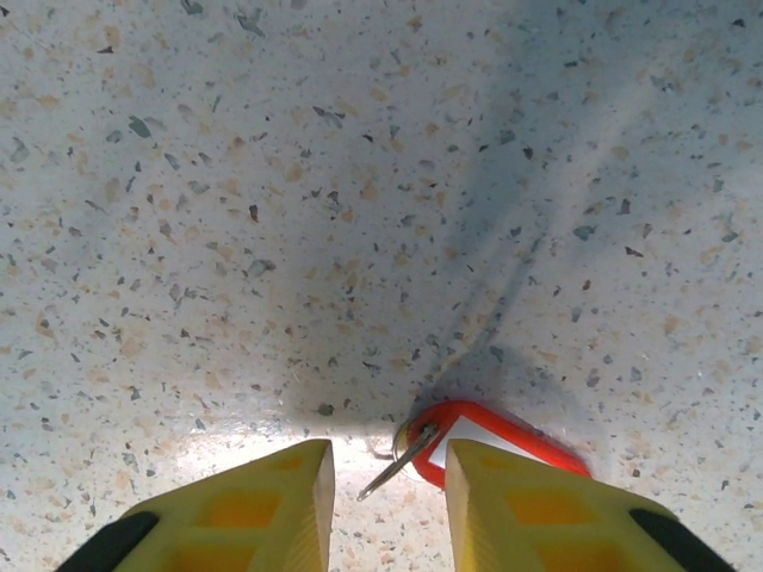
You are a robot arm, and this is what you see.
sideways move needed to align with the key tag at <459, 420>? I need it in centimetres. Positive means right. 1.6
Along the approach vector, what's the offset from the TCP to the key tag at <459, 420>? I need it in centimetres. 1.6
